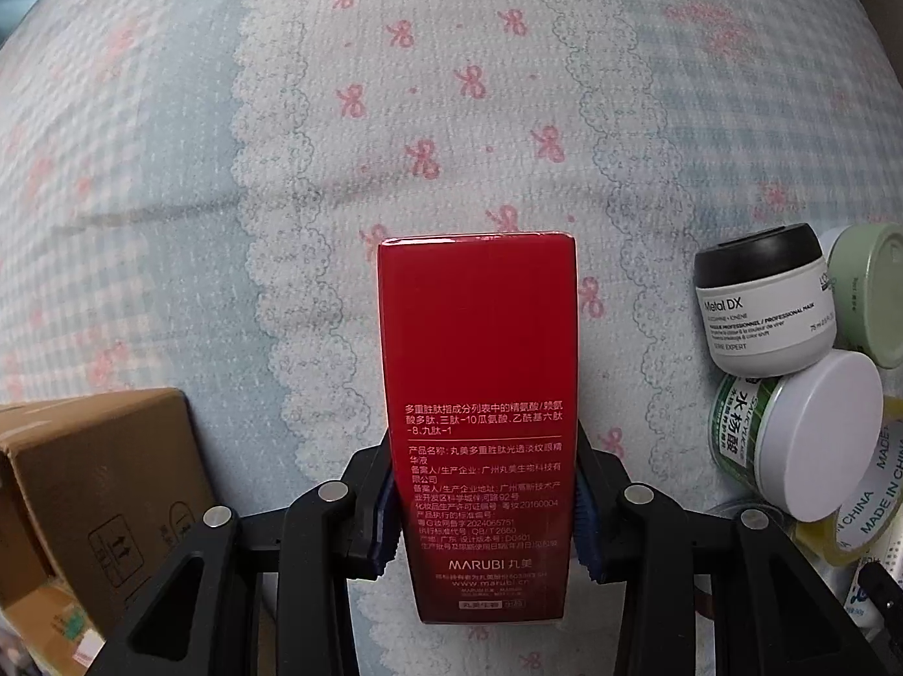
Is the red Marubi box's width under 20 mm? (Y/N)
N
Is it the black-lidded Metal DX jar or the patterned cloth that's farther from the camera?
It's the patterned cloth.
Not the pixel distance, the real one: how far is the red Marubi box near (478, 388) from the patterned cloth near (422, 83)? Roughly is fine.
That's roughly 125 mm.
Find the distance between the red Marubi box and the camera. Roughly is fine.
I'd say 77 mm.
